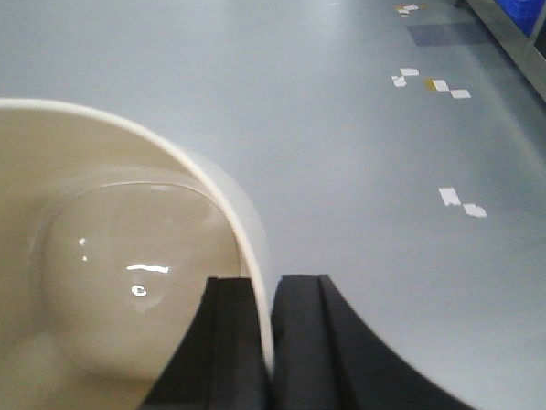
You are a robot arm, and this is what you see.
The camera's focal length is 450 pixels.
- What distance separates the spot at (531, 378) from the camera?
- About 1.025 metres from the camera.
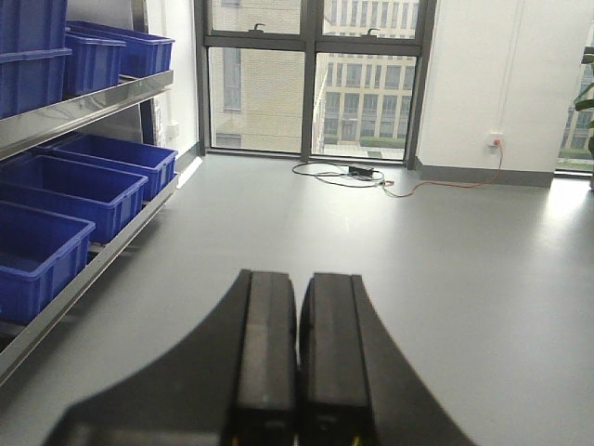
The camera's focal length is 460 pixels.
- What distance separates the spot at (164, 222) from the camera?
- About 2.372 metres from the camera.
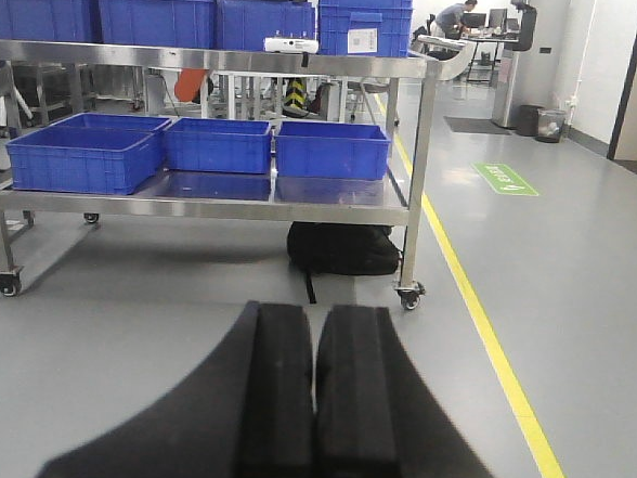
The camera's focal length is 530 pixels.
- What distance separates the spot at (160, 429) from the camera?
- About 0.070 metres from the camera.
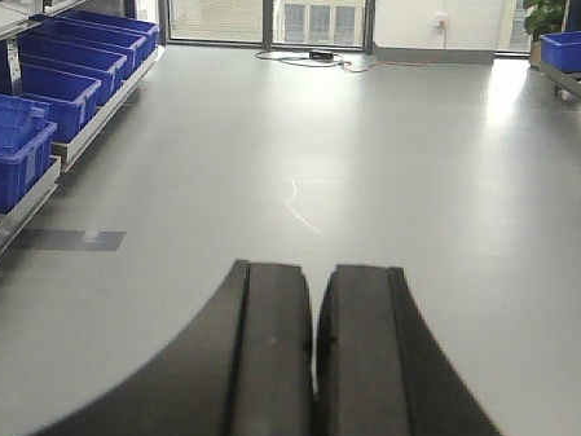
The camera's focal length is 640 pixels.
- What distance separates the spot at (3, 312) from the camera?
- About 1.678 metres from the camera.
